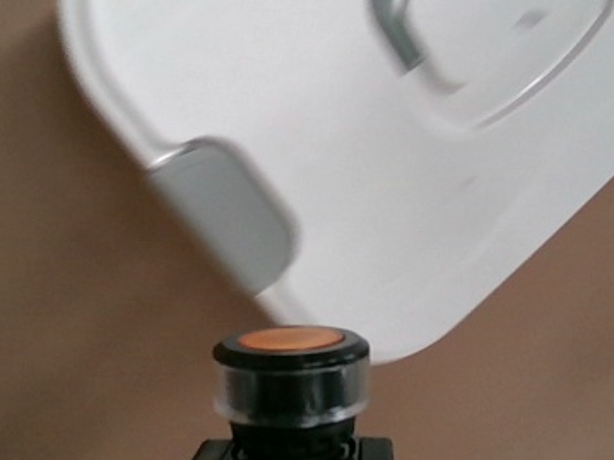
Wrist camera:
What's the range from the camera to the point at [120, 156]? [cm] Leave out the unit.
38.8

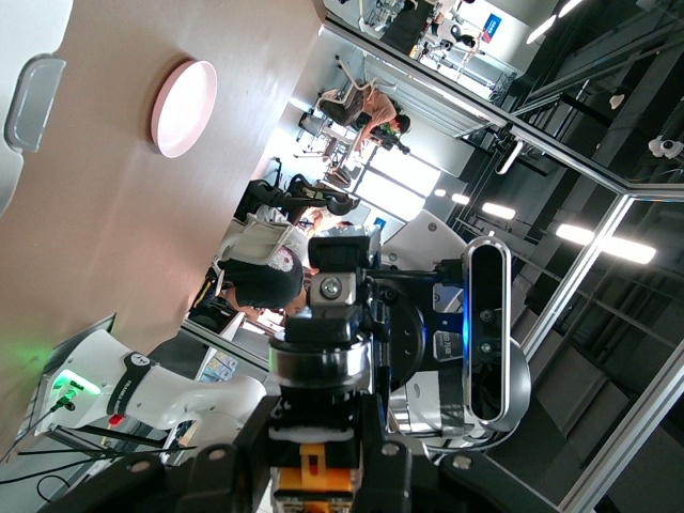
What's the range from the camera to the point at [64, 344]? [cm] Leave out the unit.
78.5

